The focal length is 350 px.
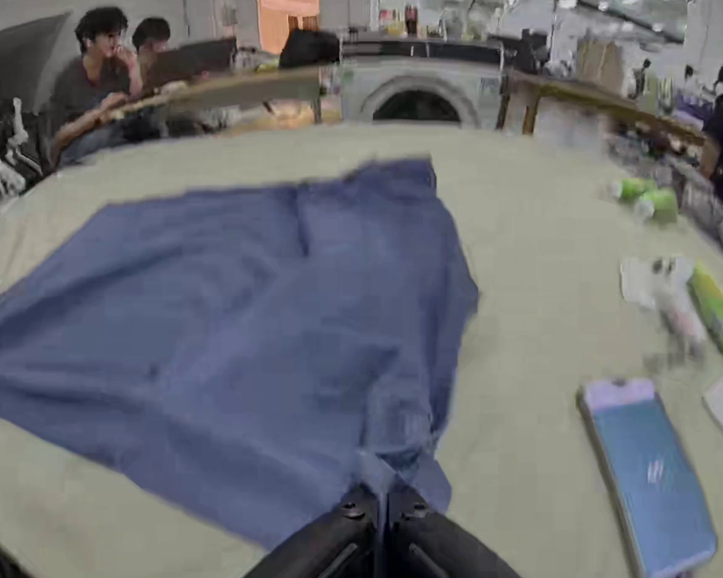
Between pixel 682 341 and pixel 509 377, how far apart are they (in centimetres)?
21.1

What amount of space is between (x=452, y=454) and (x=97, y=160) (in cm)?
145.4

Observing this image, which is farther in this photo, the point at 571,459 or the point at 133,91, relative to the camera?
the point at 133,91

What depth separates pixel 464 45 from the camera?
3.379ft

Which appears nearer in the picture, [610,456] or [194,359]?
[610,456]

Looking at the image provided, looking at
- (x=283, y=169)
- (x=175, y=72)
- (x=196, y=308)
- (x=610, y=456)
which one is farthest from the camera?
(x=175, y=72)

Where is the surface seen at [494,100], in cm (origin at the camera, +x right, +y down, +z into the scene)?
(47.1, -70.7, 112.0)

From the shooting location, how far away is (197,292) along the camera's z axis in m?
0.299

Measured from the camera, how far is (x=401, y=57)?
1095 mm

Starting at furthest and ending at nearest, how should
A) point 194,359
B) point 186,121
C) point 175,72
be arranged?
point 186,121, point 175,72, point 194,359

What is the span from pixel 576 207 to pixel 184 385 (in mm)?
562

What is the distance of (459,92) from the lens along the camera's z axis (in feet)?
3.713

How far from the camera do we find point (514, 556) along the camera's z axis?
5.27 inches

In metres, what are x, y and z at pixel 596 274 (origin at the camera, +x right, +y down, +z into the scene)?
(0.259, -0.023, 0.332)

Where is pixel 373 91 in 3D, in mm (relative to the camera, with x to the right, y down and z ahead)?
(38, -747, 1200)

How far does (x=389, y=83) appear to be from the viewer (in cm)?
116.7

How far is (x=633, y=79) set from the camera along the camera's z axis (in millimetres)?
926

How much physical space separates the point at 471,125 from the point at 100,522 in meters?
1.434

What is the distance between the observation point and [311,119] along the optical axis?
142.9 centimetres

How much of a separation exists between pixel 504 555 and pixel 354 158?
649 millimetres

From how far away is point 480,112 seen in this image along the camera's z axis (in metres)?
1.163

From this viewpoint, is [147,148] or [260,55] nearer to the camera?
[147,148]

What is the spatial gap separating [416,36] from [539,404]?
1322 millimetres
